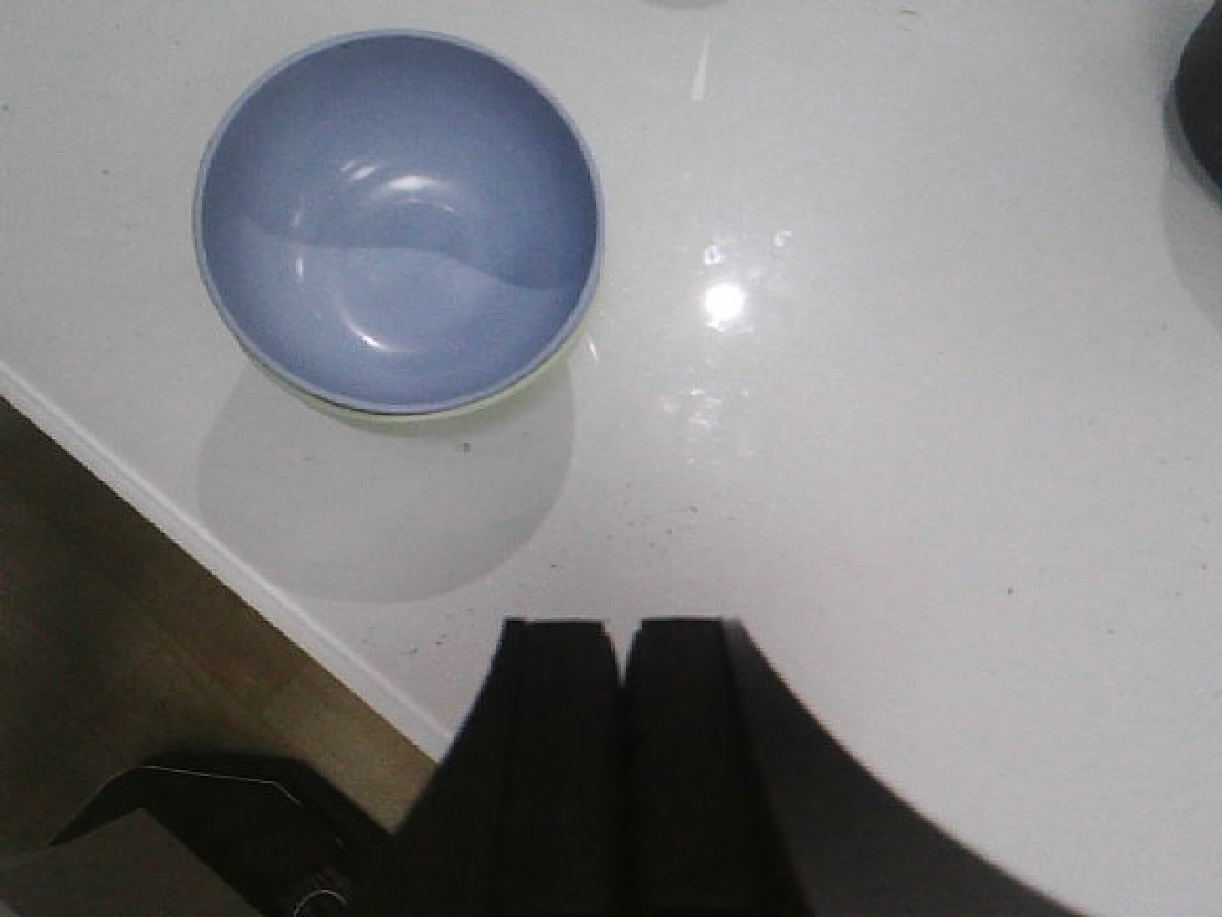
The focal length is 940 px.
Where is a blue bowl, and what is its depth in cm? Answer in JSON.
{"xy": [400, 216], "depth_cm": 37.3}
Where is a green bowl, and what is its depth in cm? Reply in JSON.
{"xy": [499, 398], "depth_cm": 31.3}
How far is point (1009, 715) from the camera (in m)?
0.329
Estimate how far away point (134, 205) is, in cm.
40.4
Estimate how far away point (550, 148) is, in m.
0.341
